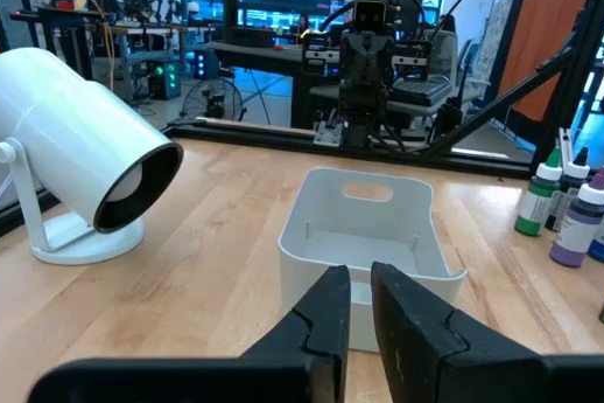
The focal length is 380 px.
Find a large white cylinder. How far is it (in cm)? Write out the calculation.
Pixel: (63, 145)
Edge pixels: (19, 205), (109, 92)
Apparent size = sqrt((109 - 19)**2 + (205 - 92)**2) = 144 px
True size ~ 12.9 cm
Depth = focal length * true size / apparent size = 380 * 12.9 / 144 = 34.0 cm
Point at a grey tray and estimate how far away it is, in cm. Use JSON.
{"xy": [372, 227], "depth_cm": 45.3}
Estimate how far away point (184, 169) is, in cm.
60.6
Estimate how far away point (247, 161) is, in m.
0.67
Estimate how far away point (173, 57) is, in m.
3.99
